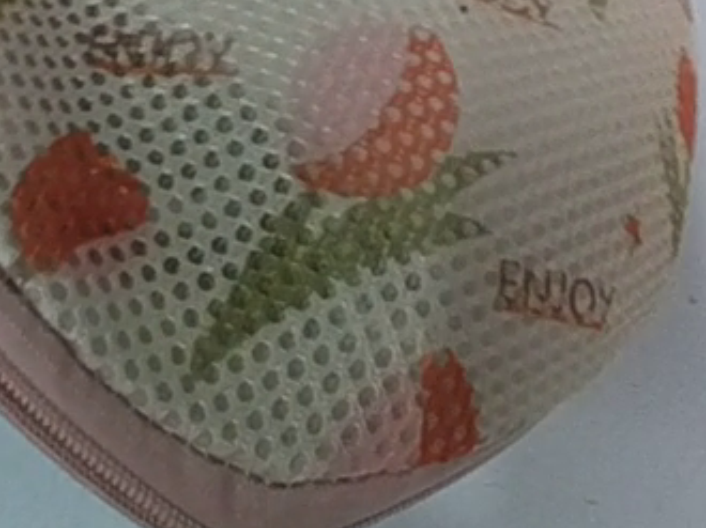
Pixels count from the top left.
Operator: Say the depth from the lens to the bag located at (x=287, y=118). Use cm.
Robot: Around 10.3 cm
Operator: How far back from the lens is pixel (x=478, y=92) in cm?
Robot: Around 11.6 cm
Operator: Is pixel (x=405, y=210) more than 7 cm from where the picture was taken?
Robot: Yes
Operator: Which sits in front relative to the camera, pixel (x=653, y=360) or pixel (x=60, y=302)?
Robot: Pixel (x=60, y=302)
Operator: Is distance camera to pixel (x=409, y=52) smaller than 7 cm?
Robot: No
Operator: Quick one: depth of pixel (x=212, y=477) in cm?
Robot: Around 8.6 cm
